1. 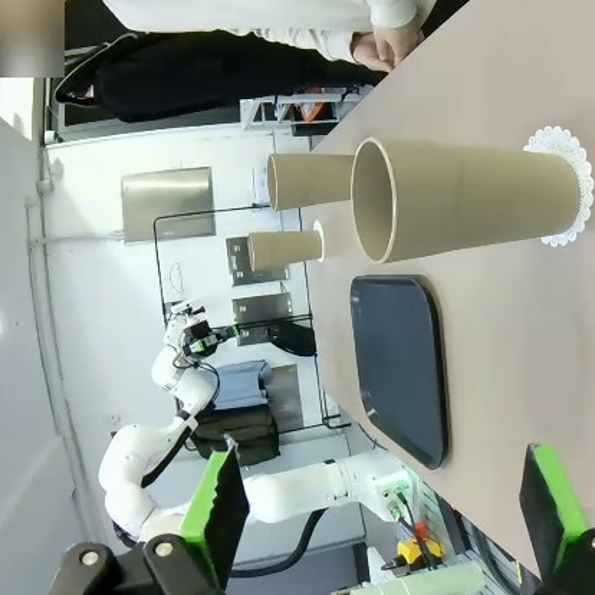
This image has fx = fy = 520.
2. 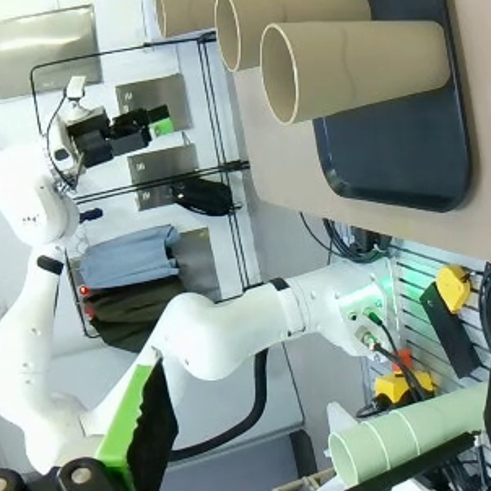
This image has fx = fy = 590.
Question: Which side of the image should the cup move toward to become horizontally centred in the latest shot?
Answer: left

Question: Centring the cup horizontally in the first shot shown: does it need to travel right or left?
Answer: left

